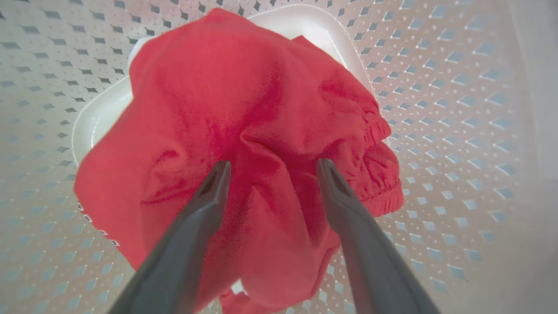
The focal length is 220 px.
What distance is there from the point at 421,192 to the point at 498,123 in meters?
0.08

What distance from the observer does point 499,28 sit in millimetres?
101

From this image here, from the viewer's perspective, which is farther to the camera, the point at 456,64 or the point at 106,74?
the point at 106,74

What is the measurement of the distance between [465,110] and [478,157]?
30 millimetres

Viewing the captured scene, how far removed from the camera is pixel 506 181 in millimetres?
124

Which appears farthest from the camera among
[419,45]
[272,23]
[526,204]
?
[272,23]

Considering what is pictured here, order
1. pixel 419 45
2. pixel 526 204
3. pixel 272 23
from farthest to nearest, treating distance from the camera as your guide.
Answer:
pixel 272 23 → pixel 419 45 → pixel 526 204

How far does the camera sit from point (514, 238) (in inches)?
4.61

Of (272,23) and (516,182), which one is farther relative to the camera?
(272,23)

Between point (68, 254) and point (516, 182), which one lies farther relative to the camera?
point (68, 254)

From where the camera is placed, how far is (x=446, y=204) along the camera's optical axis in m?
0.16

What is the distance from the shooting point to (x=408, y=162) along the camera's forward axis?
19.9 centimetres

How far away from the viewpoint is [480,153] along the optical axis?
136mm

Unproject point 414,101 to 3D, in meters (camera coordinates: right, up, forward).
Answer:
(0.105, 0.043, 0.174)

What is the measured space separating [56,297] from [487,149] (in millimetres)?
277

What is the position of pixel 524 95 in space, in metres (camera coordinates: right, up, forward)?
(0.119, 0.030, 0.103)

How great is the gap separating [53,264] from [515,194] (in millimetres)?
280

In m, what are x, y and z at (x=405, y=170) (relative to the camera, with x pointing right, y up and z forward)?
(0.114, -0.013, 0.203)

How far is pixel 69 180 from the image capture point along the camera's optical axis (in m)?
0.16

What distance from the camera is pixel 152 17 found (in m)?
0.13

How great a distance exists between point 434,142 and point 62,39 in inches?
9.60

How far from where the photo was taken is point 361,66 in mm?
195

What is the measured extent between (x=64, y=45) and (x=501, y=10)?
0.22m
